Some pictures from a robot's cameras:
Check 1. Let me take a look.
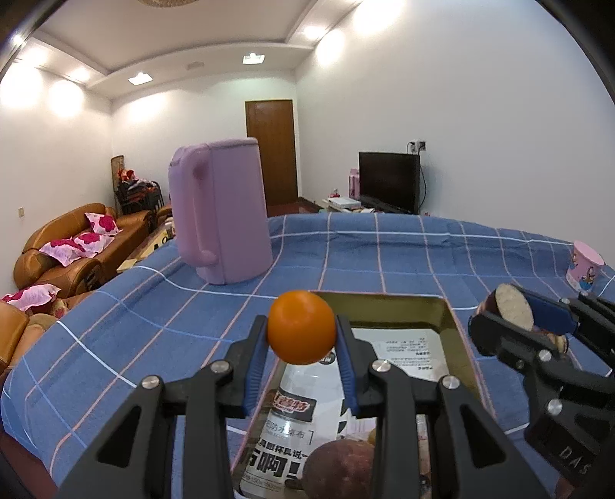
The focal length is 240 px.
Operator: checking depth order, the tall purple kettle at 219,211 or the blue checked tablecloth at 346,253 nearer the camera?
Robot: tall purple kettle
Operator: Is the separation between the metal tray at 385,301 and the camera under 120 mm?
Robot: No
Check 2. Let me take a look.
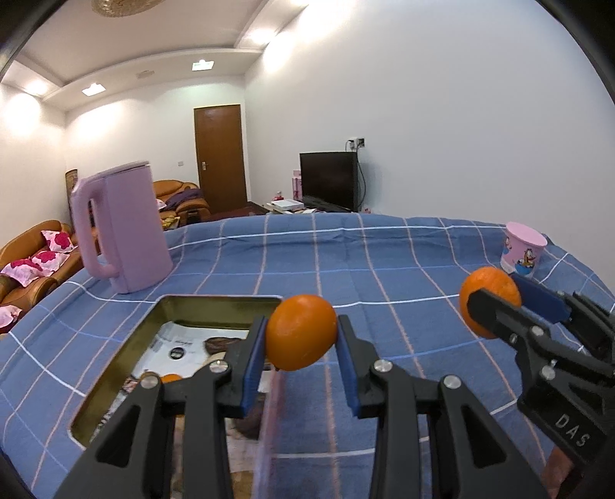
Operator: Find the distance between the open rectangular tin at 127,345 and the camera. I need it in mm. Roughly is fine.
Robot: 167
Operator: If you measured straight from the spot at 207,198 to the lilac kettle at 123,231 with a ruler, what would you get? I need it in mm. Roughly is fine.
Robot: 4098
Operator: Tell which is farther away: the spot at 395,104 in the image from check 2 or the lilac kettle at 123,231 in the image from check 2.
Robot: spot at 395,104 in the image from check 2
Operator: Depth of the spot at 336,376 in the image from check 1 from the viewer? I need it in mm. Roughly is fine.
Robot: 188
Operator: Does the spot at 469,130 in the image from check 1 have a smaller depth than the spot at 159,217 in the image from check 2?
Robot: No
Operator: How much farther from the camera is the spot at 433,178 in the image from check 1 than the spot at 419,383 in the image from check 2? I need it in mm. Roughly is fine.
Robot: 1346
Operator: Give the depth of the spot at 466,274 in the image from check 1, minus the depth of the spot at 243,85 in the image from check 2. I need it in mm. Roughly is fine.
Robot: -3104
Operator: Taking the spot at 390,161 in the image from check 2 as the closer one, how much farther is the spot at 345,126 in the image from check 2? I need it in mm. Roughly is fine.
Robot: 274
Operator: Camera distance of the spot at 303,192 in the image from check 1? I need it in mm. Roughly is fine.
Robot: 4353
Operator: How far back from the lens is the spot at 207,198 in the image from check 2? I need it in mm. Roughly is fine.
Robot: 3969
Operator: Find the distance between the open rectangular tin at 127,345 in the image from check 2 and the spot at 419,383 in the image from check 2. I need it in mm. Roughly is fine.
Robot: 231
